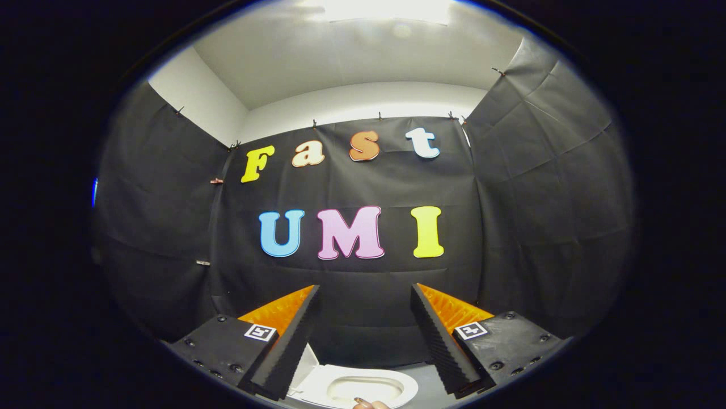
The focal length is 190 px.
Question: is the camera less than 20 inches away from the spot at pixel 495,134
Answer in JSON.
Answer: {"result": false}

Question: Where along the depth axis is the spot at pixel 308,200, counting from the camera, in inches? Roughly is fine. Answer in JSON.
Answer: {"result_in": 42}

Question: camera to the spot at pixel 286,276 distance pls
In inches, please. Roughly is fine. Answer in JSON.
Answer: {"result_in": 36}

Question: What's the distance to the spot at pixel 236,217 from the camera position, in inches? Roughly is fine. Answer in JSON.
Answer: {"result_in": 42}

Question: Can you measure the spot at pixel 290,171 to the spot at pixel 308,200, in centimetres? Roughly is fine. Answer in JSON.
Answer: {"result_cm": 32}

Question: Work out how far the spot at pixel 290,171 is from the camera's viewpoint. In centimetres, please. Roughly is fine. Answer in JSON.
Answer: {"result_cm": 117}

